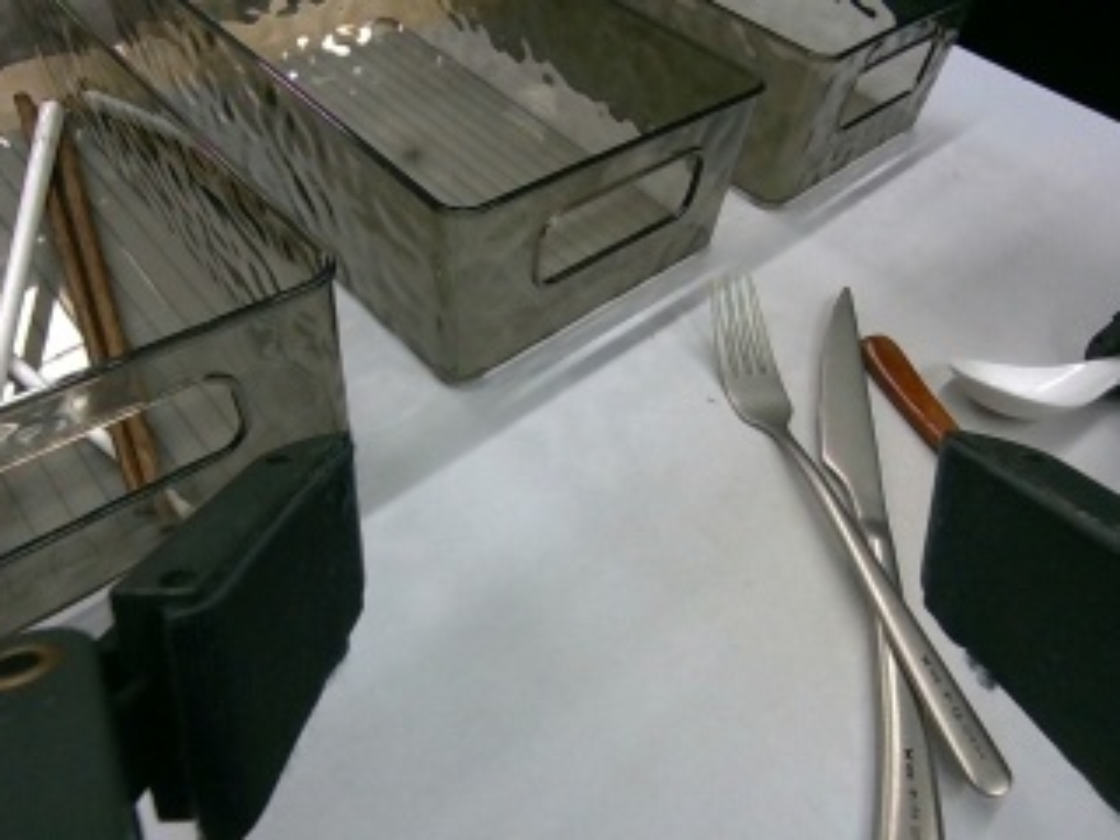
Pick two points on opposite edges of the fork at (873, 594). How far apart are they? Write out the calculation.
Actual size ≈ 20.1 cm
Endpoints: (715, 293), (976, 788)
Size in the image = sqrt((976 - 715)^2 + (788 - 293)^2) = 560 px
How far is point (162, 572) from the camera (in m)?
0.065
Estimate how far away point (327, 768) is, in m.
0.191
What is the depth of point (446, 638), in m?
0.217
